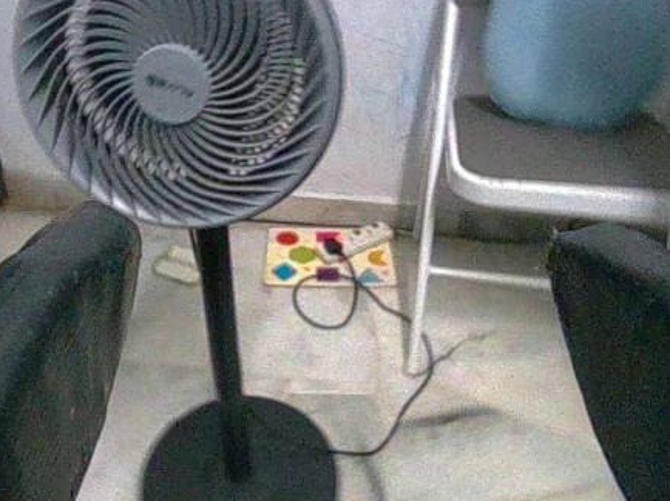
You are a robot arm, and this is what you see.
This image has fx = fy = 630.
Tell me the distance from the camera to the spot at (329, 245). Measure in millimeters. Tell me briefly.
I'd estimate 1339 millimetres.

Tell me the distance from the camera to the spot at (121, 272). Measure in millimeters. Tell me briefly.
I'd estimate 88 millimetres.

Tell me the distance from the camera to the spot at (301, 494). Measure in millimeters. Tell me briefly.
I'd estimate 896 millimetres.

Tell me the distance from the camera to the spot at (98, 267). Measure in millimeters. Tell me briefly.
I'd estimate 78 millimetres.

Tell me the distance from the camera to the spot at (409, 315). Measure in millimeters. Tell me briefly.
I'd estimate 1195 millimetres.

